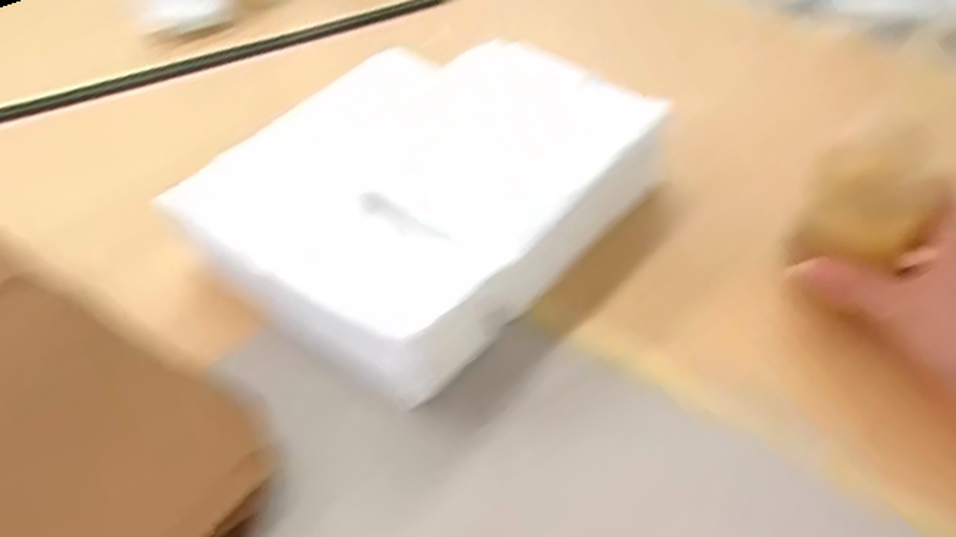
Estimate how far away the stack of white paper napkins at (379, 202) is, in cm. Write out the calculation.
Edge pixels: (284, 329), (562, 58)
Physical size: about 22.5 cm
Size in pixels = sqrt((562 - 284)^2 + (329 - 58)^2) = 388 px
Focal length: about 900 px
Depth = focal length * physical size / size in pixels = 900 * 22.5 / 388 = 52.2 cm
